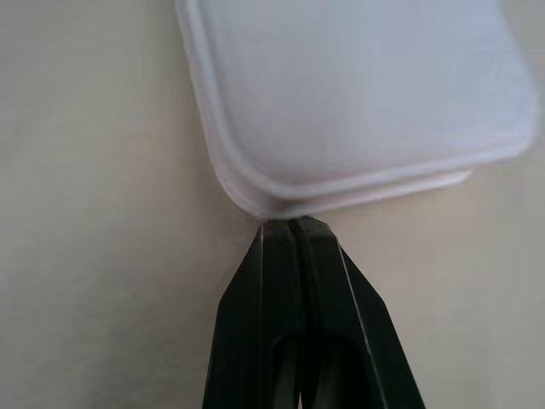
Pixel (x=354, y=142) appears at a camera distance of 97 mm.
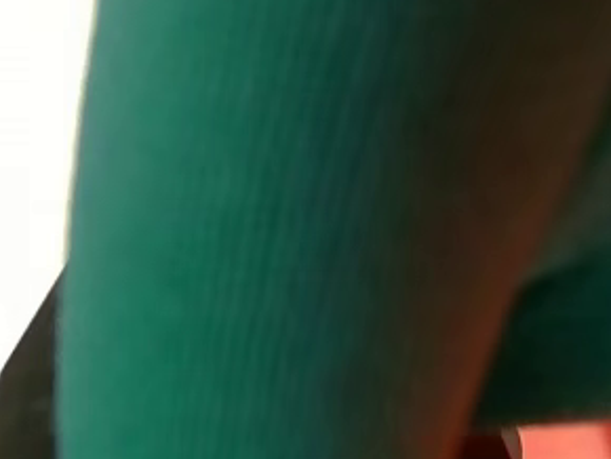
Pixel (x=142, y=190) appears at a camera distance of 49 mm.
